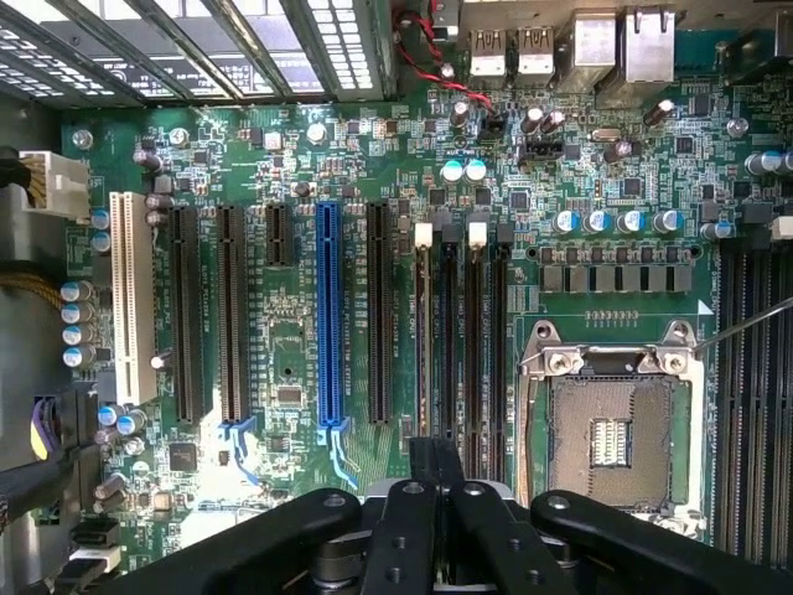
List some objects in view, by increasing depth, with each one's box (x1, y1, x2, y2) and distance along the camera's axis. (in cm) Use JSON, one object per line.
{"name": "red cable", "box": [393, 0, 493, 112], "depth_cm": 17.0}
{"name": "yellow cable bundle", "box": [20, 156, 46, 208], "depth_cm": 18.1}
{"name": "white power connector", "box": [20, 151, 90, 219], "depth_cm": 18.9}
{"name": "yellow cable bundle", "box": [0, 273, 61, 310], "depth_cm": 19.3}
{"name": "green motherboard", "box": [62, 64, 787, 570], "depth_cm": 19.8}
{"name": "white power connector", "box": [69, 545, 121, 574], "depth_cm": 20.8}

